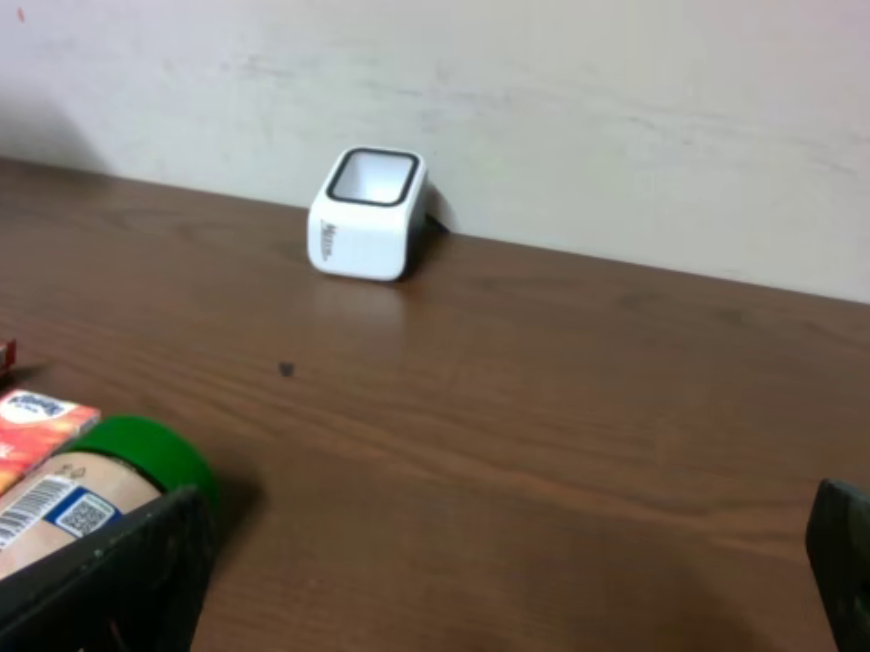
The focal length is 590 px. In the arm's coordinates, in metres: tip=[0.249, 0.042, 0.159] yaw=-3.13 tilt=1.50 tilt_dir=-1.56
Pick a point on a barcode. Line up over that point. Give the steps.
Barcode: at (48, 491)
Where the gripper would land: below the image
Error right in the image ≈ -0.163 m
Error up in the image ≈ 0.090 m
Image right, in the arm's axes = (cos(yaw), sin(yaw)) = (cos(-3.13), sin(-3.13)) = (-1.000, -0.012)
Image up, in the arm's axes = (-sin(yaw), cos(yaw)) = (0.012, -1.000)
Move = error right × image right + error up × image up = -0.163 × (-1.000, -0.012) + 0.090 × (0.012, -1.000) = (0.164, -0.088) m
Goal = tip + move = (0.249, 0.042) + (0.164, -0.088) = (0.413, -0.046) m
Distance to move = √(0.164² + (-0.088)²) = 0.186 m
Lined up before moving (within 0.02 m)? 0.186 ≥ 0.02, so no
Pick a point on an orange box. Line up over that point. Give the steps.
Orange box: at (8, 437)
Where the gripper would land: below the image
Error right in the image ≈ -0.238 m
Error up in the image ≈ 0.156 m
Image right, in the arm's axes = (cos(yaw), sin(yaw)) = (cos(-3.13), sin(-3.13)) = (-1.000, -0.012)
Image up, in the arm's axes = (-sin(yaw), cos(yaw)) = (0.012, -1.000)
Move = error right × image right + error up × image up = -0.238 × (-1.000, -0.012) + 0.156 × (0.012, -1.000) = (0.240, -0.153) m
Goal = tip + move = (0.249, 0.042) + (0.240, -0.153) = (0.489, -0.111) m
Distance to move = √(0.240² + (-0.153)²) = 0.285 m
Lined up before moving (within 0.02 m)? 0.285 ≥ 0.02, so no
